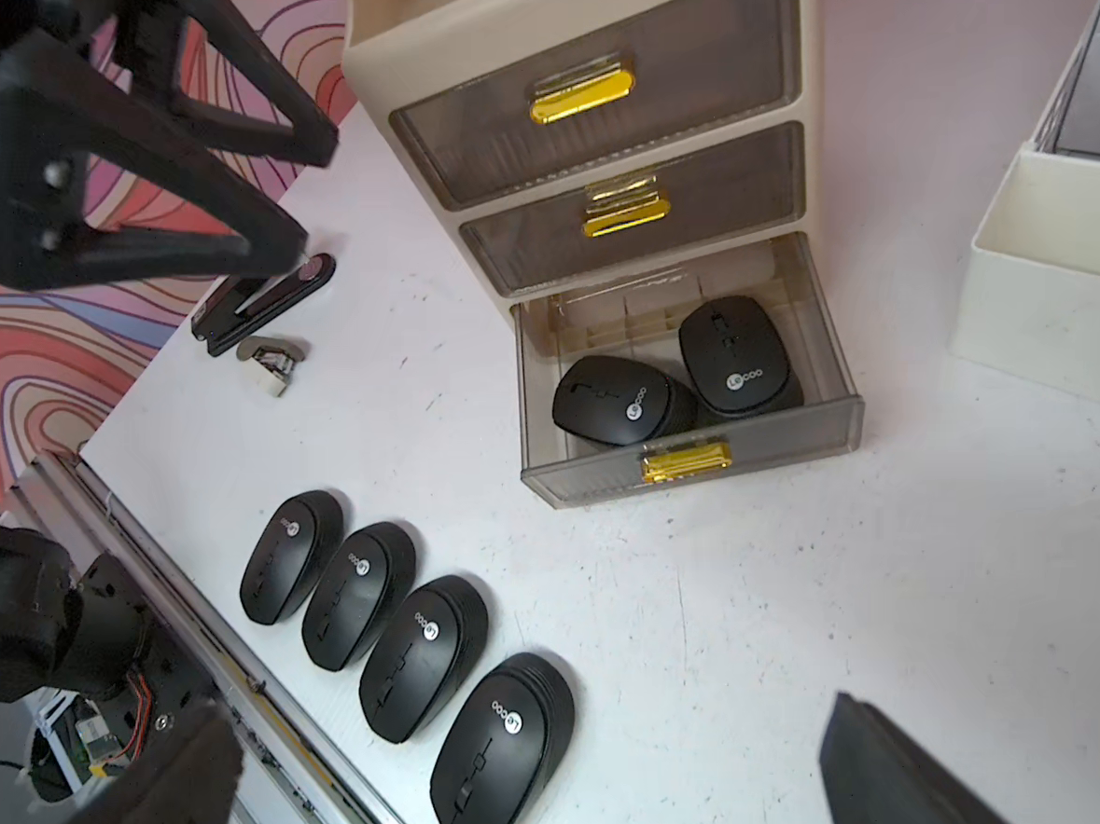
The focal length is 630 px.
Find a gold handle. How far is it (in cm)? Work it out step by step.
Location: (708, 459)
Endpoints: (642, 472), (730, 454)
Span in the image = √((730 - 642)² + (472 - 454)²) = 90 px
True span ≈ 5.2 cm
Depth = focal length · true span / span in the image = 630 · 5.2 / 90 = 36.4 cm
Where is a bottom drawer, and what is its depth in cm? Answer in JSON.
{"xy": [614, 319], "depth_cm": 47.6}
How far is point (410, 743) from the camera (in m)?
0.40
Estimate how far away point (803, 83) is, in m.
0.29
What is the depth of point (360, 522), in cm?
48.4
